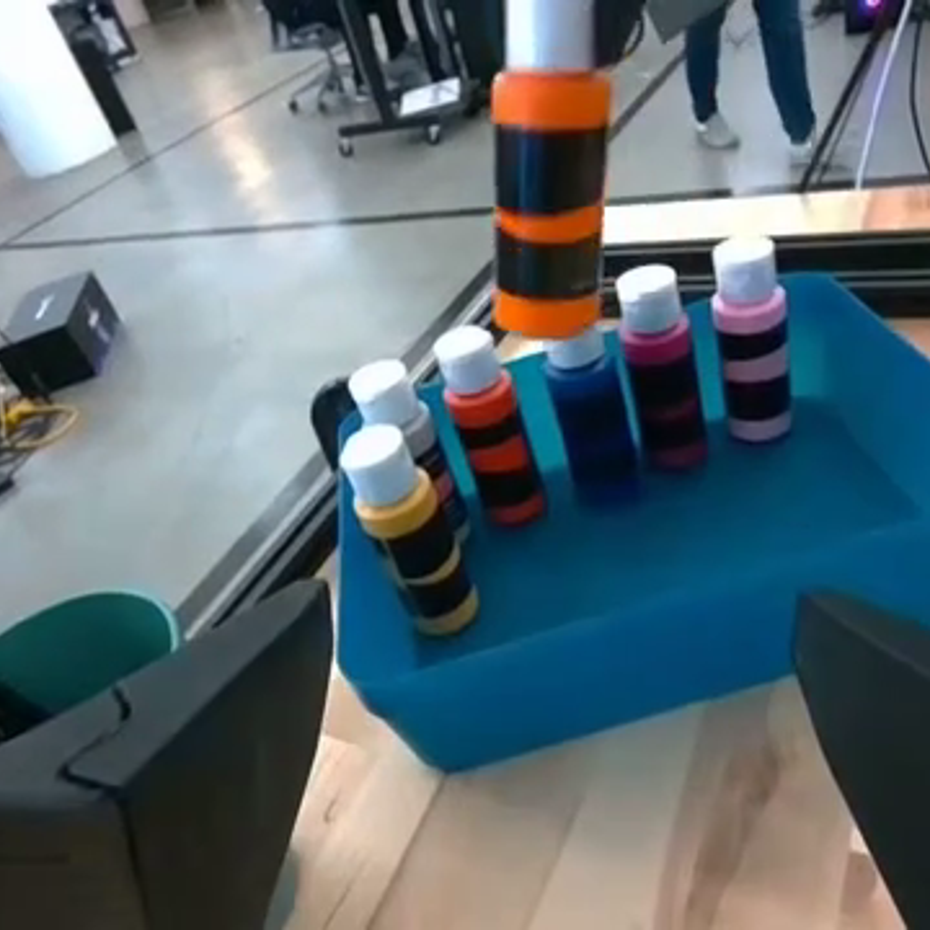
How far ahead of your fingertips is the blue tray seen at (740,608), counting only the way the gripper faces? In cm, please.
15.6 centimeters
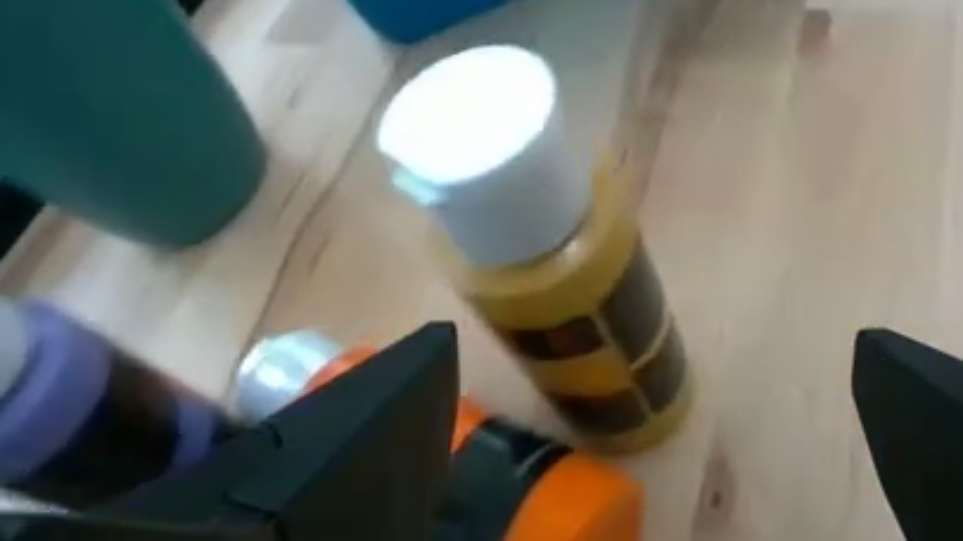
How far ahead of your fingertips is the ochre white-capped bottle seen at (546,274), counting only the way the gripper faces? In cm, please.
1.3 centimeters
